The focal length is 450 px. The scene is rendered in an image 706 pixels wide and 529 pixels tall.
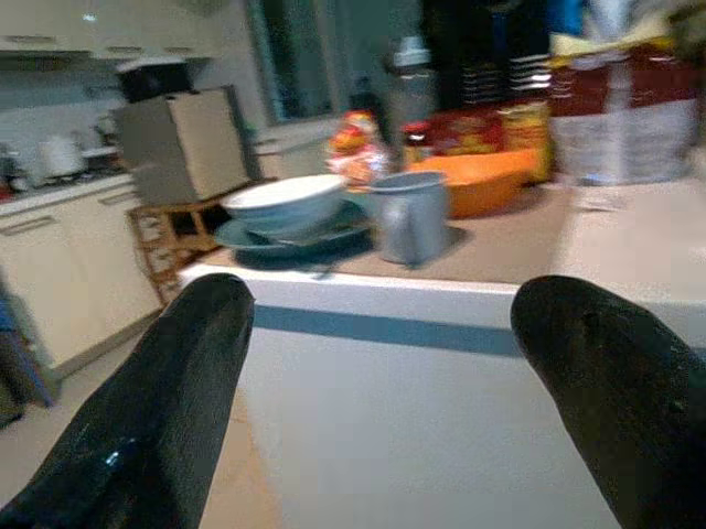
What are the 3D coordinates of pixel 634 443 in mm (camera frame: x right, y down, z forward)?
(43, 28, 67)

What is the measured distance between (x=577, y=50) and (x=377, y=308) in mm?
564

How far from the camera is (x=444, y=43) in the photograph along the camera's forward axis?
2.676 feet

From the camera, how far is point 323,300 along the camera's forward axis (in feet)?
1.471

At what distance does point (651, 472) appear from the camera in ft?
0.210

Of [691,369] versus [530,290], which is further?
[530,290]

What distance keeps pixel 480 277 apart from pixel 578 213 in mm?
191

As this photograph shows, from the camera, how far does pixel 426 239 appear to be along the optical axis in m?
0.437

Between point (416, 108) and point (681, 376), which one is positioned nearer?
point (681, 376)

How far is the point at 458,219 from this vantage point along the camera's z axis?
0.539 meters

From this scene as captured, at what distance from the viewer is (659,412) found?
0.061 meters

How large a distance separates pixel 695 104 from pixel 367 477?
587mm

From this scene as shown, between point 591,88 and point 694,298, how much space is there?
363 millimetres

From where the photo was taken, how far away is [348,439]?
1.771ft

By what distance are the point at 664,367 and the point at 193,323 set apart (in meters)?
0.073

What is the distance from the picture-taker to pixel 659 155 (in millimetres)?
542

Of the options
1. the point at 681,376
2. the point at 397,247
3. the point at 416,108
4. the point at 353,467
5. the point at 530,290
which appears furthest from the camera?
the point at 416,108

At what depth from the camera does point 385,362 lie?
46.2cm

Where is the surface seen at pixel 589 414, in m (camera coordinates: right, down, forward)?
(0.042, 0.028, 0.078)

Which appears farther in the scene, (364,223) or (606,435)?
(364,223)

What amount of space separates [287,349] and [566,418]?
46.3 cm

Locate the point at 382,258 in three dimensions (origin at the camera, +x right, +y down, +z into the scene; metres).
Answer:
(0.032, 0.000, 0.460)

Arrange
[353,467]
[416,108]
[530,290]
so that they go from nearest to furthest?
[530,290] → [353,467] → [416,108]
